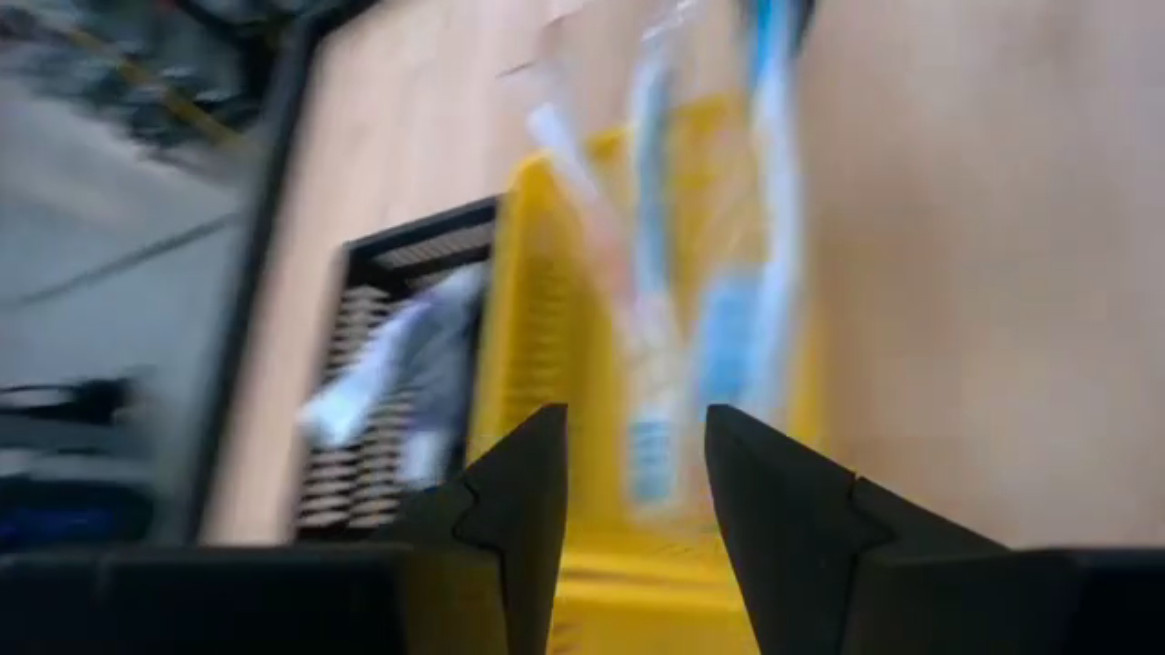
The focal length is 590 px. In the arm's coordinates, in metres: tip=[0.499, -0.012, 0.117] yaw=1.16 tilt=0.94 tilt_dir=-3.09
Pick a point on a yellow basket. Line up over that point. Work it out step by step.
Yellow basket: at (548, 273)
Spot straight below the gripper: (796, 521)
Error right in the image ≈ -0.074 m
Error up in the image ≈ 0.097 m
Image right, in the arm's axes = (cos(yaw), sin(yaw)) = (cos(1.16), sin(1.16)) = (0.399, 0.917)
Image up, in the arm's axes = (-sin(yaw), cos(yaw)) = (-0.917, 0.399)
Move = error right · image right + error up · image up = -0.074 · (0.399, 0.917) + 0.097 · (-0.917, 0.399) = (-0.118, -0.029) m
Goal = tip + move = (0.499, -0.012) + (-0.118, -0.029) = (0.381, -0.041) m
Length of the move = √((-0.118)² + (-0.029)²) = 0.122 m
Lined up before the move (within 0.02 m)? 0.122 ≥ 0.02, so no
